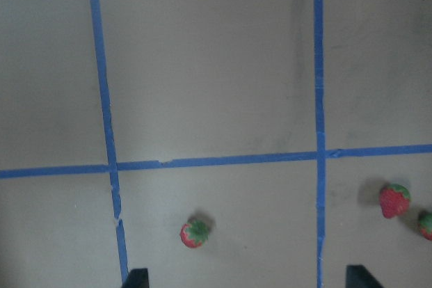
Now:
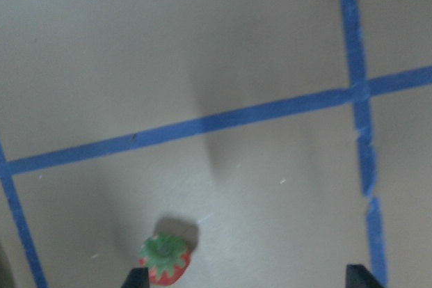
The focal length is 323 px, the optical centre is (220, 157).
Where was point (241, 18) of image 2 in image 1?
[61, 122]
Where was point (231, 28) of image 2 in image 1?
[55, 126]
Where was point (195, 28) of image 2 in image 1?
[37, 122]
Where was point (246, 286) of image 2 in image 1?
[55, 262]
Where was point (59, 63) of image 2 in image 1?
out of view
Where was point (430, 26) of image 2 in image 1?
[150, 142]
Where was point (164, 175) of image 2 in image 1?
[14, 195]
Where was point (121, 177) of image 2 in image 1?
out of view
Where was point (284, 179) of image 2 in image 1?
[78, 206]
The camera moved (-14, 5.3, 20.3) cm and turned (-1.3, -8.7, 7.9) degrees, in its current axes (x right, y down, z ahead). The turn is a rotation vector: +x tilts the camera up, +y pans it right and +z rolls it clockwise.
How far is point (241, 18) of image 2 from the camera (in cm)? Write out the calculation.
In image 1: (61, 122)
Lens distortion: small
Without the rotation = (61, 122) rotated by (1.3, 8.7, -7.9) degrees = (114, 135)
Shift in x = 114 - 241 = -127 px
Pixels from centre = 114 - 220 = -106 px
Depth = (focal length * move right - pixels from centre * move ahead) / shift = (323 * (-14) - (-106) * 20.3) / (-127) = (-4522 - (-2151.8)) / (-127) = -2370.2 / (-127) = 18.7 cm
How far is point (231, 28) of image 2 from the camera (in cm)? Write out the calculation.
In image 1: (55, 126)
Lens distortion: small
Without the rotation = (55, 126) rotated by (1.3, 8.7, -7.9) degrees = (110, 139)
Shift in x = 110 - 231 = -121 px
Pixels from centre = 110 - 220 = -110 px
Depth = (focal length * move right - pixels from centre * move ahead) / shift = (323 * (-14) - (-110) * 20.3) / (-121) = (-4522 - (-2233)) / (-121) = -2289 / (-121) = 18.9 cm
